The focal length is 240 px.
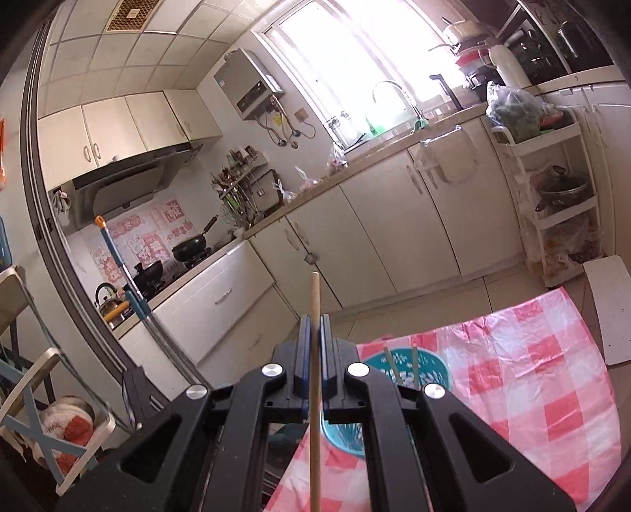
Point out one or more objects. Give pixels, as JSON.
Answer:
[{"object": "chopstick", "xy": [314, 378]}]

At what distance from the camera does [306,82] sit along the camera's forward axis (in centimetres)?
140.9

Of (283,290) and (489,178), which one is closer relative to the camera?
(489,178)

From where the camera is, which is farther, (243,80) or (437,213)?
(243,80)

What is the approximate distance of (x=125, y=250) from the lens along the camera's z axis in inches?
51.72

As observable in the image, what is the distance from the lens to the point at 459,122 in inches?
28.87

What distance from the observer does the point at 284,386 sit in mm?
75

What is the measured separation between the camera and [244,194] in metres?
1.844

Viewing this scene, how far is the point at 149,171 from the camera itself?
1.249 metres

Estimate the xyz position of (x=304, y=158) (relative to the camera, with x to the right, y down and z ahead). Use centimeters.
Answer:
(-7.9, -76.1, 164.8)

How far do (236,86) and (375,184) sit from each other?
131.5 centimetres

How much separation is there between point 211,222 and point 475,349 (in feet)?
5.129

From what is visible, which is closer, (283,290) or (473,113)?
(473,113)

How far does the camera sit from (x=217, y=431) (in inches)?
2.40

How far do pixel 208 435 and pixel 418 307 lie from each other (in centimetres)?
127.3

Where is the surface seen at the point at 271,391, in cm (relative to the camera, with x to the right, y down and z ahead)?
(-1.5, 4.3, 7.2)

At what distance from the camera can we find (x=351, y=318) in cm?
145.0

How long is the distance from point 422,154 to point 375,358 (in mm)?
877
